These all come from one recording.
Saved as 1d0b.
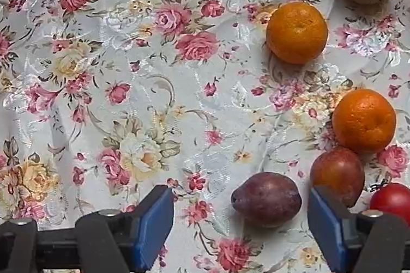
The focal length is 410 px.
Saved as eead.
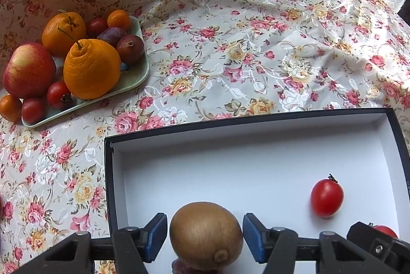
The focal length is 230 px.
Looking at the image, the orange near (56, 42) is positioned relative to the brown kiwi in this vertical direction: up.
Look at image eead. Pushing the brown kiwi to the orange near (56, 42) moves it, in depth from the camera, farther
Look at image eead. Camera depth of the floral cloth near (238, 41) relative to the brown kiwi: farther.
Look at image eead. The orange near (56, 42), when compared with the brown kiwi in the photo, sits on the left.
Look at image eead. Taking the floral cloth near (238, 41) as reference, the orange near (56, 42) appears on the left side in the photo.
